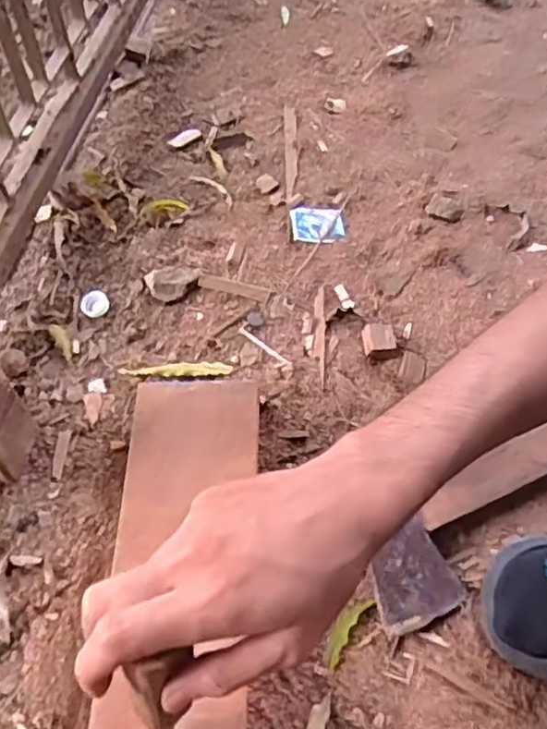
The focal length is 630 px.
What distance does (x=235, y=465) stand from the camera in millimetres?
590

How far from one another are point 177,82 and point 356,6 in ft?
1.23

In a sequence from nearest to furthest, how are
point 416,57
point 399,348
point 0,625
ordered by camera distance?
point 0,625
point 399,348
point 416,57

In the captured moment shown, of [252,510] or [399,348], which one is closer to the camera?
[252,510]

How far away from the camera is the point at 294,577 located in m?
0.30

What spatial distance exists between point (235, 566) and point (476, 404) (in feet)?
0.49

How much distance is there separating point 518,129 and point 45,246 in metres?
0.70

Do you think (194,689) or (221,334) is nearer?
(194,689)

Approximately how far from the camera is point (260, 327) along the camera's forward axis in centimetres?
73.1

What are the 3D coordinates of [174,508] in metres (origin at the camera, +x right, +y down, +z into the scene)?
(-0.086, 0.123, 0.576)

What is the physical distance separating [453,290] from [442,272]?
0.03 m

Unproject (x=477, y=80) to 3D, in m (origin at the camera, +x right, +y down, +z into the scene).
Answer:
(0.330, -0.458, 0.968)

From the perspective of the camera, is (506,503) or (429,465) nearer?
(429,465)

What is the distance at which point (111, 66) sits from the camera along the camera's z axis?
932mm

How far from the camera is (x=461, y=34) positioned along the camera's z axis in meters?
1.02

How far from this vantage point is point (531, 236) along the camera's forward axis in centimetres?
80.1

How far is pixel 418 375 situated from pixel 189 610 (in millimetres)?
464

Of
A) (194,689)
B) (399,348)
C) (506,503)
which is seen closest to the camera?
(194,689)

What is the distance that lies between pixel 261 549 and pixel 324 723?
316mm

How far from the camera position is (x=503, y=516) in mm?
627

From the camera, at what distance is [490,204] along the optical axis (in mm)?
825

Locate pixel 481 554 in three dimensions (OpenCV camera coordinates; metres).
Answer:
(0.195, 0.176, 0.610)

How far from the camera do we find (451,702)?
1.789 feet
